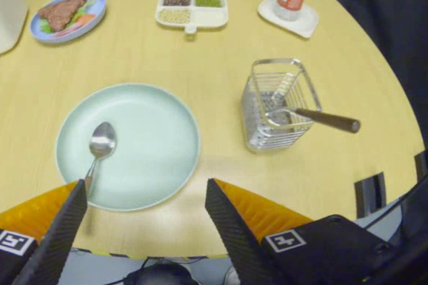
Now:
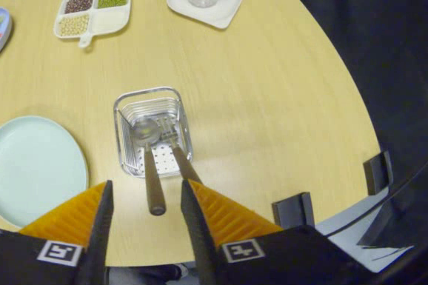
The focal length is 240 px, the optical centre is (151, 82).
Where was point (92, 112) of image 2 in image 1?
[197, 91]
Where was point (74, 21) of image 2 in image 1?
[175, 13]
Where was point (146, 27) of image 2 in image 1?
[240, 28]
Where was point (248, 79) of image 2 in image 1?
[328, 79]
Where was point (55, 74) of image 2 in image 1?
[157, 55]
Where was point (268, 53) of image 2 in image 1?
[340, 62]
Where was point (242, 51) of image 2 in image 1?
[321, 57]
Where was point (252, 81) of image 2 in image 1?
[332, 81]
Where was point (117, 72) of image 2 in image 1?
[221, 60]
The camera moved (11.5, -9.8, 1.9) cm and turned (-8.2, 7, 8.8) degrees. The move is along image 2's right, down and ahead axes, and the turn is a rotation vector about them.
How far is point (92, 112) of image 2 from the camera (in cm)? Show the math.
In image 1: (197, 91)
Lens distortion: too large to triangulate
Depth ≈ 35.6 cm
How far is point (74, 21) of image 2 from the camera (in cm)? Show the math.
In image 1: (175, 13)
Lens distortion: too large to triangulate
Depth ≈ 44.2 cm
